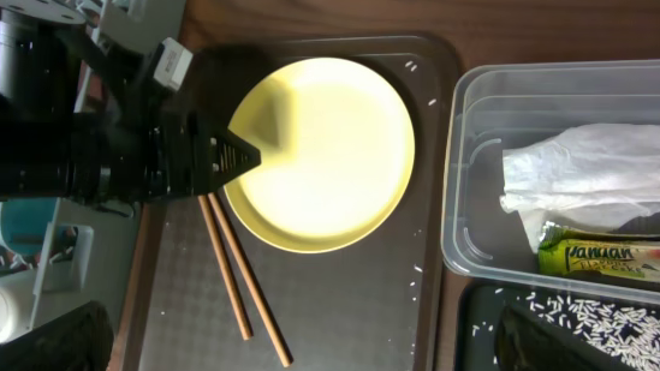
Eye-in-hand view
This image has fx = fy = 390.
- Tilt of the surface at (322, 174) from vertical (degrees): 89 degrees
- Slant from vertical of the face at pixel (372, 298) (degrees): 89 degrees
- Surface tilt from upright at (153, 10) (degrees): 3 degrees
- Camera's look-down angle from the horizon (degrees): 72 degrees
